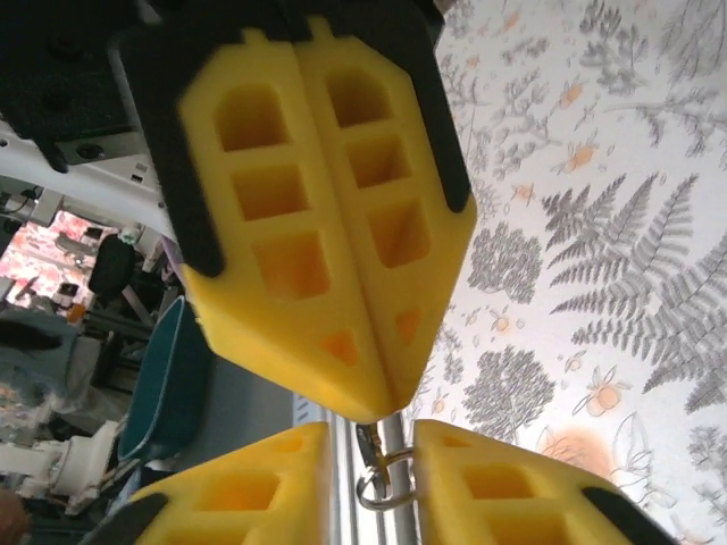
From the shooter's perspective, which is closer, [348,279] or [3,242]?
[348,279]

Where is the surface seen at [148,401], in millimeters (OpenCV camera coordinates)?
(-357, 211, 718)

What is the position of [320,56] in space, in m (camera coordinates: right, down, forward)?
(-0.007, -0.035, 0.072)

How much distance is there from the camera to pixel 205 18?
6.8cm

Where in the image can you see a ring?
(376,470)

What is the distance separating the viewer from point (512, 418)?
25.9 cm

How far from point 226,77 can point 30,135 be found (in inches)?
2.26

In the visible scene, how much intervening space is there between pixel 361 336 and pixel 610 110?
11.45 inches

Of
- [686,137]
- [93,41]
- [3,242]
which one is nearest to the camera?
[93,41]

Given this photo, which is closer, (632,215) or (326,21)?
(326,21)

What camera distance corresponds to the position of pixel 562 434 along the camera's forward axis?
0.232 metres

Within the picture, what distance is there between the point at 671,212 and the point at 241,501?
0.821 ft

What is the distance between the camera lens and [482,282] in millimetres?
318

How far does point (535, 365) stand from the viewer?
10.25 inches

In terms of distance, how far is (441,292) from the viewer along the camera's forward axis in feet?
0.248

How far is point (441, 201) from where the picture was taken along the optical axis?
7.7 cm

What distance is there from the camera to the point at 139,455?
0.612 metres

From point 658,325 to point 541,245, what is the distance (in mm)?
89
